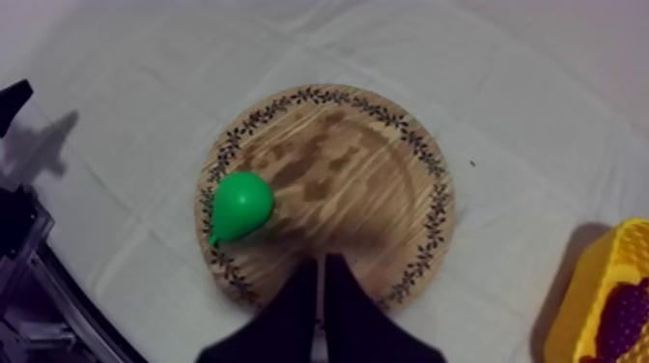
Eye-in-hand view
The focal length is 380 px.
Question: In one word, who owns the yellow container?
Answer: Unknown

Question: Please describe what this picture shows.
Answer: A gripper is positioned above a round wooden board with a decorative border, on which a shiny green teardrop-shaped object rests, while a yellow container holding something dark purple is partly visible on the pale cloth nearby.

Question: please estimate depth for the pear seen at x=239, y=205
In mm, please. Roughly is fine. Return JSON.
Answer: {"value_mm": 390}

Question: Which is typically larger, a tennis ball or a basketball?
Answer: A basketball is typically larger than a tennis ball.

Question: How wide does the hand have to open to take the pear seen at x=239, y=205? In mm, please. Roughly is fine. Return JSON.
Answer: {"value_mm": 65}

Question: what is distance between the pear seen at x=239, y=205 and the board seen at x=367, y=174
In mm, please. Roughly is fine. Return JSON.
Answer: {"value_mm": 156}

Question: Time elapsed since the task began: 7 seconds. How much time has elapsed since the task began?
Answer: Seven seconds have elapsed since the task began.

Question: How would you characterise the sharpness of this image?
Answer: The image is somewhat soft and slightly blurry.

